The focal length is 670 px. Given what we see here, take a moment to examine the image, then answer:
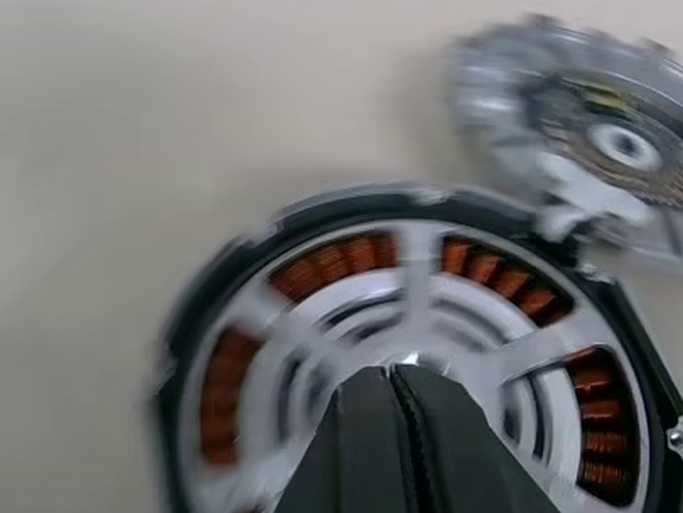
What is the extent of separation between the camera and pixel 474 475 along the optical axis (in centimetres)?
6.6

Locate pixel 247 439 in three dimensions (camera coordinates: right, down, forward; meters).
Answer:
(-0.016, 0.032, 0.114)

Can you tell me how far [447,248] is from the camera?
5.30 inches

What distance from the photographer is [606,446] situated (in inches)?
4.63

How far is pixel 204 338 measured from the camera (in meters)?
0.12

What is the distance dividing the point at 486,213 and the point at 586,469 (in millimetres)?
53

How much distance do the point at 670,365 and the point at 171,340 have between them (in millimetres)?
108

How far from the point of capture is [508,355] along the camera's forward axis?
0.13 m

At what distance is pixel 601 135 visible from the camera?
0.541 ft

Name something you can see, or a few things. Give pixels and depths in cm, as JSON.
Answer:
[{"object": "spoked rotor", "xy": [471, 351], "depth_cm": 12.6}, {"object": "lid", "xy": [634, 144], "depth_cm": 16.6}, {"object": "motor housing", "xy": [415, 306], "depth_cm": 13.0}]

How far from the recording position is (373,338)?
12.7 centimetres

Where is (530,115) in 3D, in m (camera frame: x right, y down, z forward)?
(0.044, -0.032, 0.159)

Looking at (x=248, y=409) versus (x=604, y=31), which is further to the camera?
(x=604, y=31)

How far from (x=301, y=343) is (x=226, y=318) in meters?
0.01

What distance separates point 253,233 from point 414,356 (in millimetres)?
39

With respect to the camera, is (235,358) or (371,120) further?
(371,120)

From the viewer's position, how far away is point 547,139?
0.15 meters

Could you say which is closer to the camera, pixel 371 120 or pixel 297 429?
pixel 297 429
